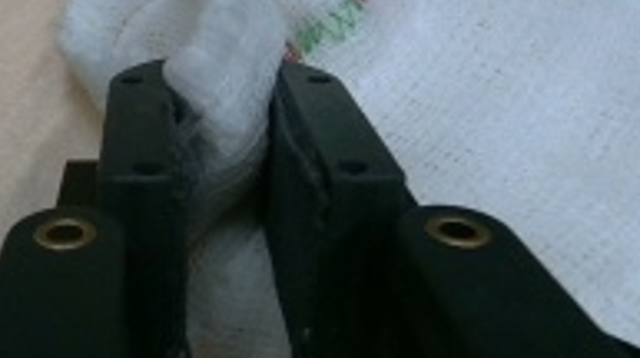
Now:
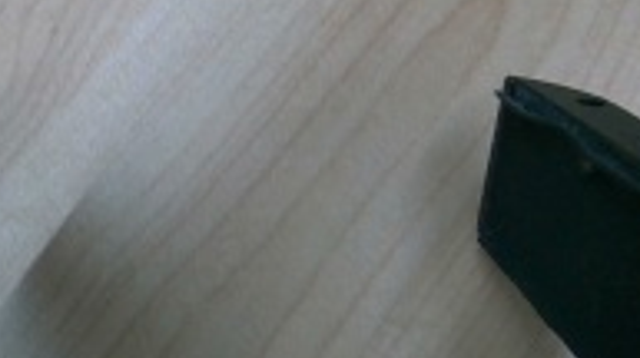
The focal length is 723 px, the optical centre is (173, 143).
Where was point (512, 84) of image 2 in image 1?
on the gripper
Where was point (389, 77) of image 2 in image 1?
out of view
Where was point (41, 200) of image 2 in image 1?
out of view
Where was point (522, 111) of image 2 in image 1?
on the gripper
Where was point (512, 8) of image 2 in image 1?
out of view
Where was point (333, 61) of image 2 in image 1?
out of view
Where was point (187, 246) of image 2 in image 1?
out of view
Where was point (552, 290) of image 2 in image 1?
on the gripper
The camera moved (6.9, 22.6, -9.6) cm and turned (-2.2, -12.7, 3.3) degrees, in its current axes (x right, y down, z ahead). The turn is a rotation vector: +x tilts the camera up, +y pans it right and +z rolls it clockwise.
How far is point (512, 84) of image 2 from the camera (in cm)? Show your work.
Match in image 1: it moves with the camera, so can't triangulate
Estimated depth: about 8.8 cm
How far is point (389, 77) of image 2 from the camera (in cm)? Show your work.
Match in image 1: out of view, so can't triangulate
Estimated depth: about 11.2 cm
